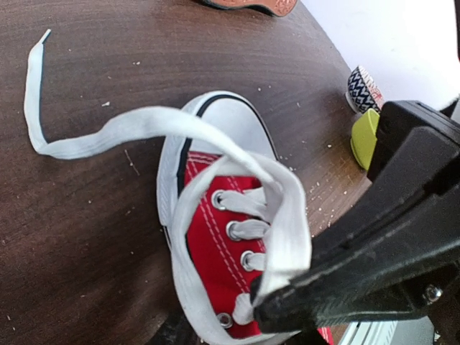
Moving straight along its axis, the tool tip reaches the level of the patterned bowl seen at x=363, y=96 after 33.8 cm.
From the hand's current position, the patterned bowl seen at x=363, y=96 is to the right.
